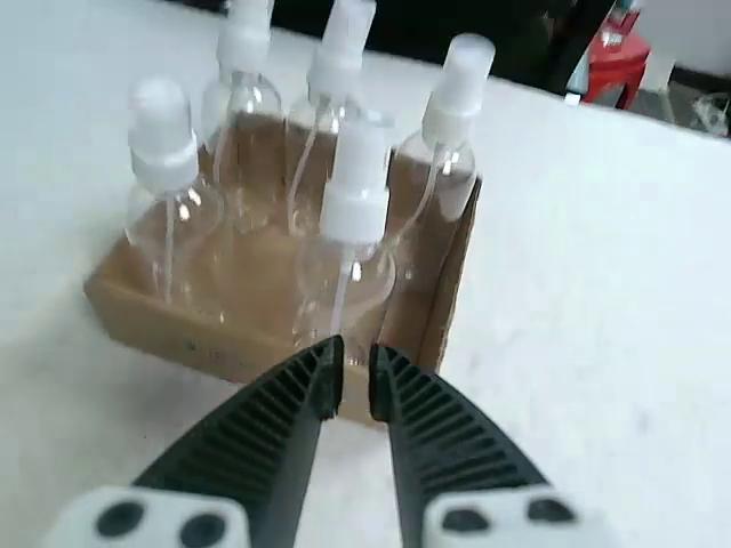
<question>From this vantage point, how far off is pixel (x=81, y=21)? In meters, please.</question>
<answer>The camera is 0.454 m from pixel (x=81, y=21).</answer>
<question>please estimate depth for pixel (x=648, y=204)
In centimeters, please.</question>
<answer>Depth: 42.5 cm.</answer>
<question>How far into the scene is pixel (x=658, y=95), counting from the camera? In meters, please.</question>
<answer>About 1.869 m from the camera.</answer>
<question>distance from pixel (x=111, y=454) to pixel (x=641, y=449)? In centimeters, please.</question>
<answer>It comes to 27.3 cm.</answer>
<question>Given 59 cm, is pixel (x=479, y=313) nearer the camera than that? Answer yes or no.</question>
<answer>yes</answer>
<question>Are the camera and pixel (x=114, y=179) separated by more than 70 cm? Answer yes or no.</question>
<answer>no</answer>
